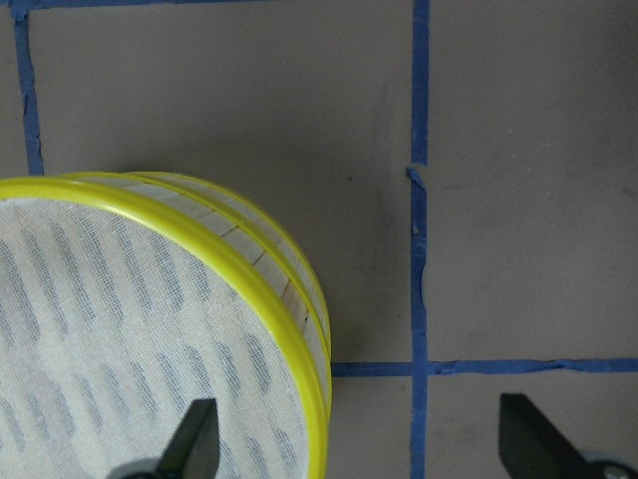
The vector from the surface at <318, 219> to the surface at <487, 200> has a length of 0.105 m.
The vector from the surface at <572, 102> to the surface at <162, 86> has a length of 0.245 m.
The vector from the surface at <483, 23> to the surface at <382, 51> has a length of 0.060 m.
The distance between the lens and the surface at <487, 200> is 0.284 m.
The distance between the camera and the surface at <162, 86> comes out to 0.280 m.
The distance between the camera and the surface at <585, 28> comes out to 0.266 m.
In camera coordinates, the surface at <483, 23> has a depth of 0.268 m.
